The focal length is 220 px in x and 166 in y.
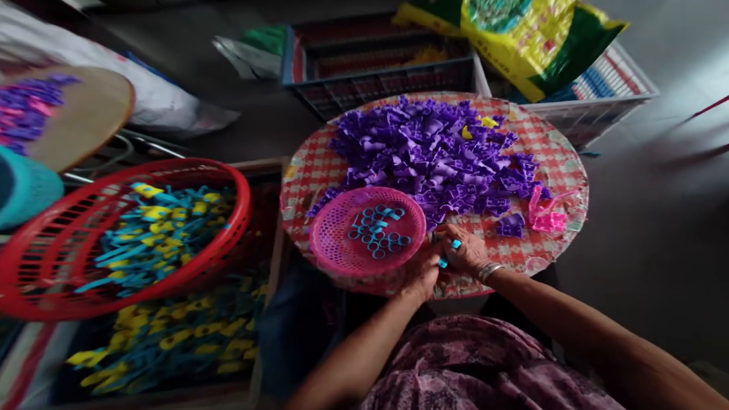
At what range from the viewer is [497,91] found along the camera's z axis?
0.959m

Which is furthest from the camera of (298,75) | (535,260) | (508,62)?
(298,75)

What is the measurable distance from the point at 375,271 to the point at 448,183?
0.280 metres

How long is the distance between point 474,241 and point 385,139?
15.52 inches

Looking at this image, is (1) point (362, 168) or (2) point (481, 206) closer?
(2) point (481, 206)

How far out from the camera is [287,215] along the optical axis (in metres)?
0.633

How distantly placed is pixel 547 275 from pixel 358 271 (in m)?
0.463

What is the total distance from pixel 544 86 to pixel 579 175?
0.761 m

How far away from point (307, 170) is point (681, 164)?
6.333 ft

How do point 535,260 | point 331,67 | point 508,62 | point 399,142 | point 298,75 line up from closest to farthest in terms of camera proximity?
1. point 535,260
2. point 399,142
3. point 508,62
4. point 298,75
5. point 331,67

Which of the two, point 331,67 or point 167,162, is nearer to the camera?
point 167,162

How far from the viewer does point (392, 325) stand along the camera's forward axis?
1.096 ft

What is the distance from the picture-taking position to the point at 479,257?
14.13 inches

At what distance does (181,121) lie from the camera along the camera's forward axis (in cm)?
143.1

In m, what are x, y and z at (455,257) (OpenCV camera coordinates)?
(0.161, 0.129, 0.374)

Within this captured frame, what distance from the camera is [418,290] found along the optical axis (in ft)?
1.165

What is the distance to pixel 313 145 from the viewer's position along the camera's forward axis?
27.25 inches

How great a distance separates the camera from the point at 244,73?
5.267 feet

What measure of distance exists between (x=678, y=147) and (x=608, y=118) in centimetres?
74.1

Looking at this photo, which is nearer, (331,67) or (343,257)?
(343,257)

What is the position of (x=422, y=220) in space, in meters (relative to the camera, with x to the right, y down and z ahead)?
(0.112, 0.041, 0.420)

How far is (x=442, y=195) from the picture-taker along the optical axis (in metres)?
0.457

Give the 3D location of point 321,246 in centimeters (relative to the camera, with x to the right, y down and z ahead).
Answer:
(-7.6, 10.8, 49.2)
